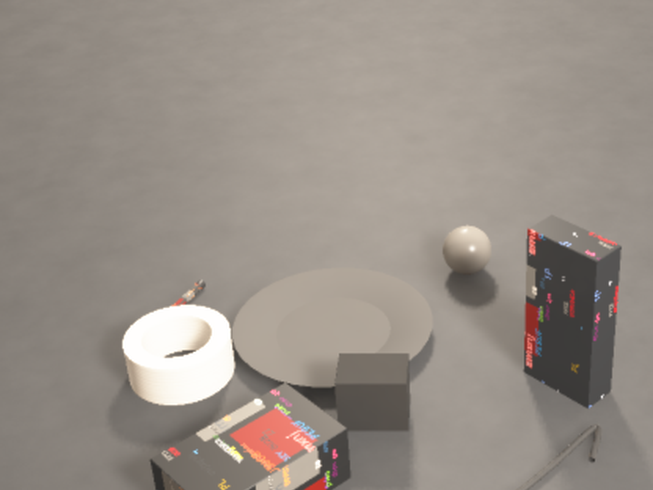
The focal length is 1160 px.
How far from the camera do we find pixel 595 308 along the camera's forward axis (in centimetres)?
112.2

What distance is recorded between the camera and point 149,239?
5.039ft

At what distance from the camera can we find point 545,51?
6.506 ft

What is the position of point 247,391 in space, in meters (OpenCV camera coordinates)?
(-0.084, 0.157, 1.256)

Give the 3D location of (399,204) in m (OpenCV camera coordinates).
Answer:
(0.099, -0.054, 1.568)

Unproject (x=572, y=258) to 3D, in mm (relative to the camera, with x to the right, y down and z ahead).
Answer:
(239, 13, 1116)

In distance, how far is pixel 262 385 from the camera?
1263mm

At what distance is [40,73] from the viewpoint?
202.8 cm

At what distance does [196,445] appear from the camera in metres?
1.095

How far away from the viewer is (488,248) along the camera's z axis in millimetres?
1389

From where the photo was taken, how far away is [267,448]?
108.3cm

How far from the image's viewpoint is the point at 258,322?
1.343 metres
